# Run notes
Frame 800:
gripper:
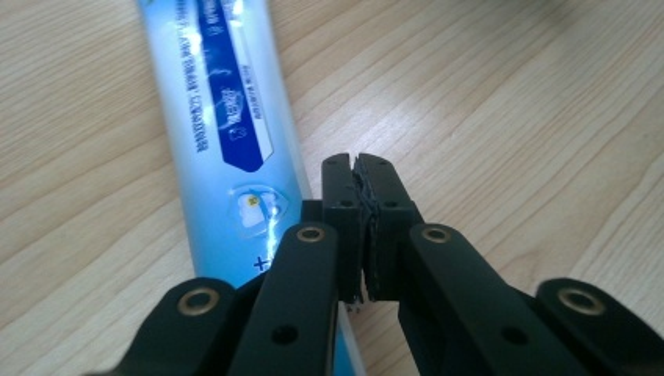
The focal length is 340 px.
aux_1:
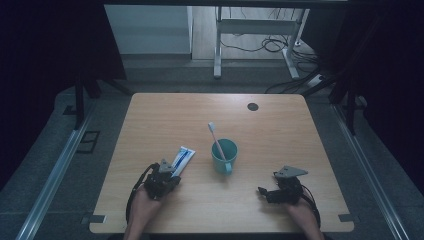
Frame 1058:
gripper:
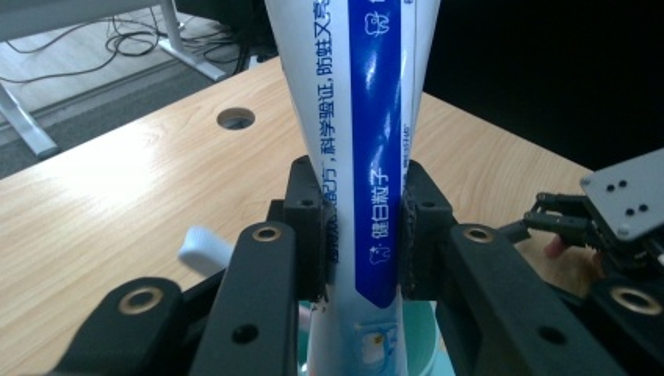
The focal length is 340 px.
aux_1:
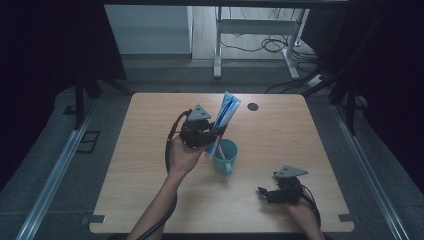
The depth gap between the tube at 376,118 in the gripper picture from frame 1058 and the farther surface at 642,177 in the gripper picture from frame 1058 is 14.5 cm.
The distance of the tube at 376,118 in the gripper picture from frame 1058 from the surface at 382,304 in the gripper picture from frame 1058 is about 4.9 cm.
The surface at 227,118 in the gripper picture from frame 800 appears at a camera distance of 10.4 cm.
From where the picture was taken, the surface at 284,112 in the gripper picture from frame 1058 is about 46.3 cm away.
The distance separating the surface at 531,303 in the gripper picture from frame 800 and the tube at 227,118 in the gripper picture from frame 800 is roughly 9.1 cm.
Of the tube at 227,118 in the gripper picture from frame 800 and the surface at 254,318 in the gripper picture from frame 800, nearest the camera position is the surface at 254,318 in the gripper picture from frame 800.
